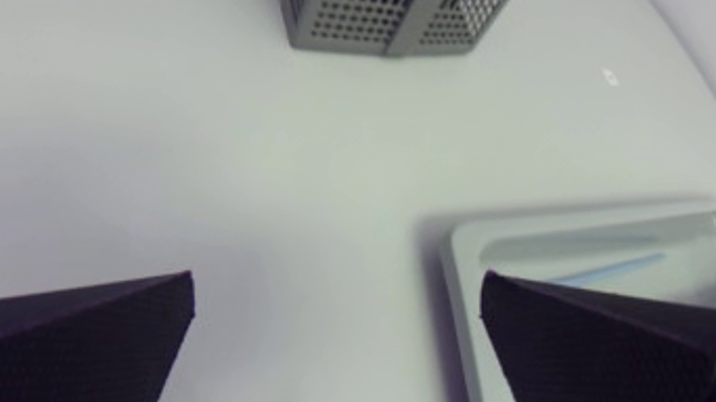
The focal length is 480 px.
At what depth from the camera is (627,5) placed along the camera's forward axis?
53.5 centimetres

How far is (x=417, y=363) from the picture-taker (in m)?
0.225

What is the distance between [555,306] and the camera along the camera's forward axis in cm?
7.5

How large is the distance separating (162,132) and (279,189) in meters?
0.071

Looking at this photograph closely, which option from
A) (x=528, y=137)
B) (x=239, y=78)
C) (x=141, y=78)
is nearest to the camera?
(x=141, y=78)

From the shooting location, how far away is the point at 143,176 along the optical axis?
0.733 feet

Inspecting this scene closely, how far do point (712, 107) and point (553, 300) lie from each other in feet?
2.020

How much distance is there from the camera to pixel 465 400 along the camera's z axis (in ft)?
0.733

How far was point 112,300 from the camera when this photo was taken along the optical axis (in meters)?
0.068

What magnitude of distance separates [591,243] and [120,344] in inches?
10.73

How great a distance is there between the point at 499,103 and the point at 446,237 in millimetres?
150

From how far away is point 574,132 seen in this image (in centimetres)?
35.0

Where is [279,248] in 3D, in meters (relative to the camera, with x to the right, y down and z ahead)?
(-0.038, 0.023, 0.231)

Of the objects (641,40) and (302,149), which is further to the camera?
(641,40)

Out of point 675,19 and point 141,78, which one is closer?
point 141,78

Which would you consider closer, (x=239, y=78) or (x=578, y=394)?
(x=578, y=394)

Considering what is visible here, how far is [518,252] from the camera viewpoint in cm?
25.4

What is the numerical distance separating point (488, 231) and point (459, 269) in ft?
0.091

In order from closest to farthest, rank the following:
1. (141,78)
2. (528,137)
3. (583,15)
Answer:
(141,78) → (528,137) → (583,15)

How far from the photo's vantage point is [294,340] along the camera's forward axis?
0.212 metres

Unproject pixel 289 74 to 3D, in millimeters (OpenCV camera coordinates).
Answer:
(-42, -78, 284)

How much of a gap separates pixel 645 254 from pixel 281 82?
29.0 centimetres

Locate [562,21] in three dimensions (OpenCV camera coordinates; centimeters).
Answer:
(21.3, -18.0, 43.4)
